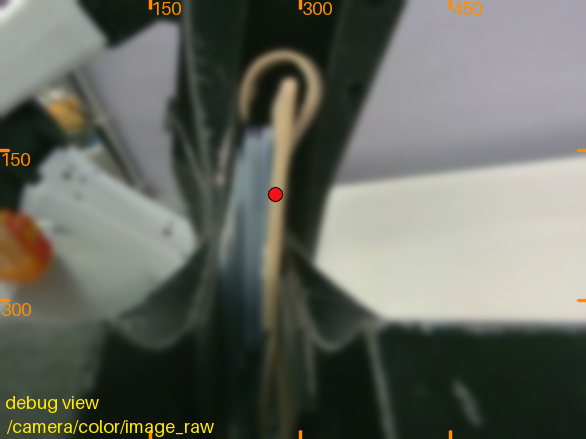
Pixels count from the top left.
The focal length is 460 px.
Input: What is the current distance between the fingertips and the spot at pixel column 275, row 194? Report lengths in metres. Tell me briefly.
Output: Measured from the fingertips, the spot at pixel column 275, row 194 is 0.034 meters away.
